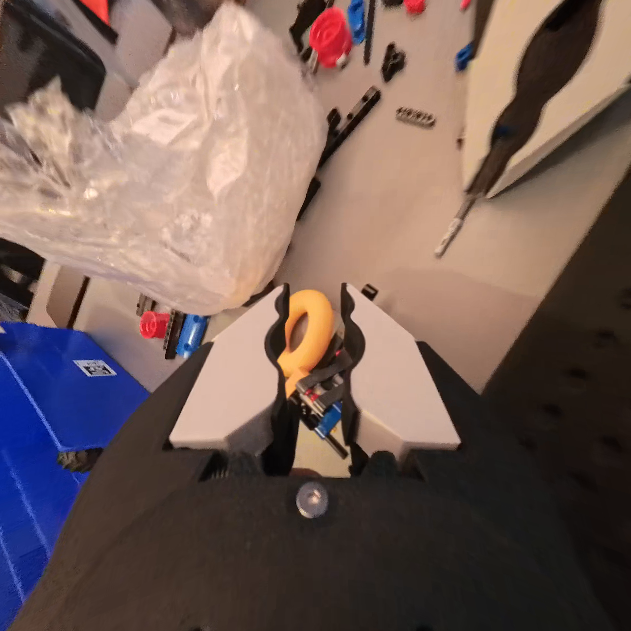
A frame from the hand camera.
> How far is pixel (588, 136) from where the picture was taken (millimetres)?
around 148 mm
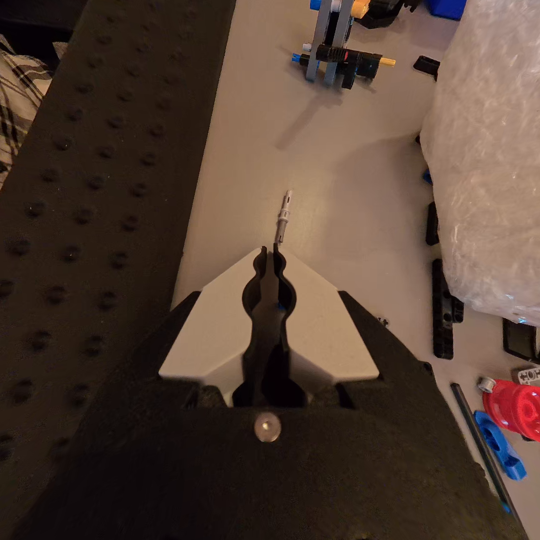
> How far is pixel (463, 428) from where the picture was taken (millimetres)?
around 147 mm
